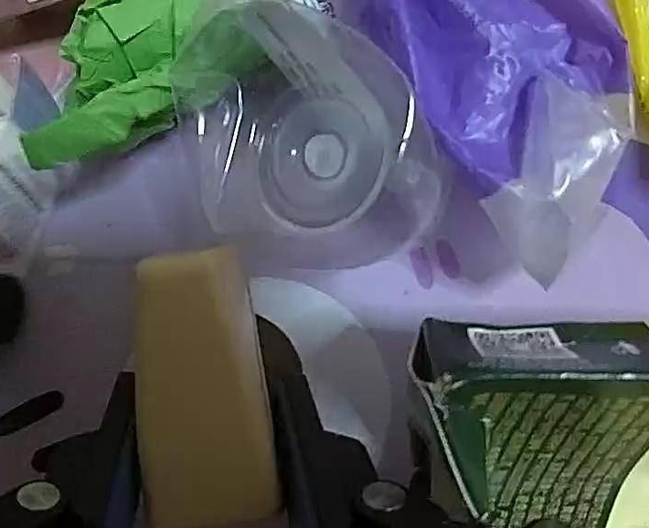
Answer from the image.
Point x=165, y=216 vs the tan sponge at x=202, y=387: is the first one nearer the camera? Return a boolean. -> False
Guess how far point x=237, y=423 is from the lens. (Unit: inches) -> Approx. 3.8 in.
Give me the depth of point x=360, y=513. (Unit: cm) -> Approx. 7.7 cm.
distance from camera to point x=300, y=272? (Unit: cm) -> Approx. 14.6 cm.
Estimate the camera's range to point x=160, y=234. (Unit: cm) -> Approx. 15.4 cm.
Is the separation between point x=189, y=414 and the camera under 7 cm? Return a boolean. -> False
